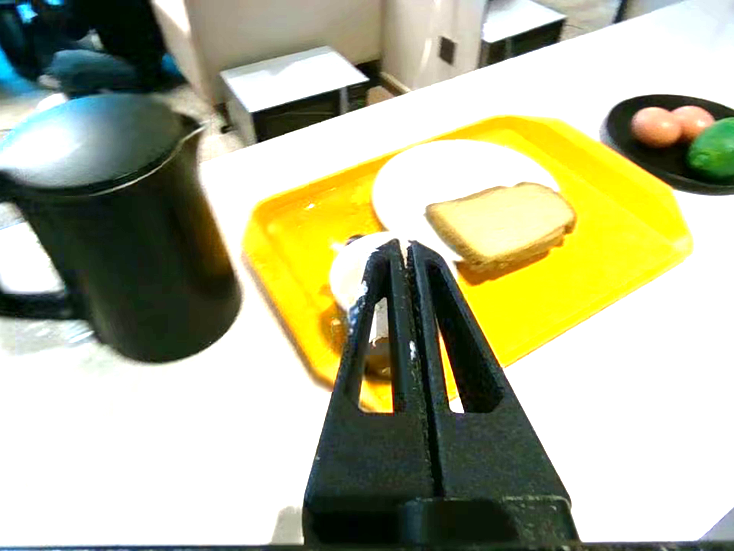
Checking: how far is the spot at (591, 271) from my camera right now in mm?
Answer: 482
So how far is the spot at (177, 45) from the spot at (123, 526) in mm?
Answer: 2126
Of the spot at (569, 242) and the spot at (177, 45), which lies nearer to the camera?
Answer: spot at (569, 242)
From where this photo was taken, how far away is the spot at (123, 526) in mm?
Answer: 327
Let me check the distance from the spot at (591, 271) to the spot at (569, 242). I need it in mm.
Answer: 42
